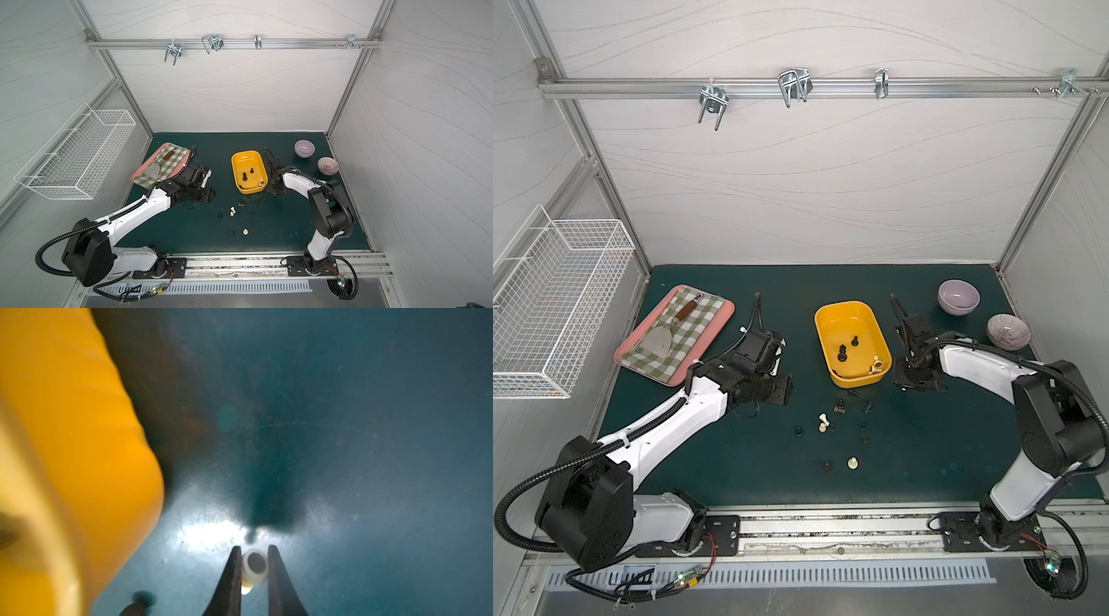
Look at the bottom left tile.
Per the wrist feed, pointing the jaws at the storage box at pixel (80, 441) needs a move up.
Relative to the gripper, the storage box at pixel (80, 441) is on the left.
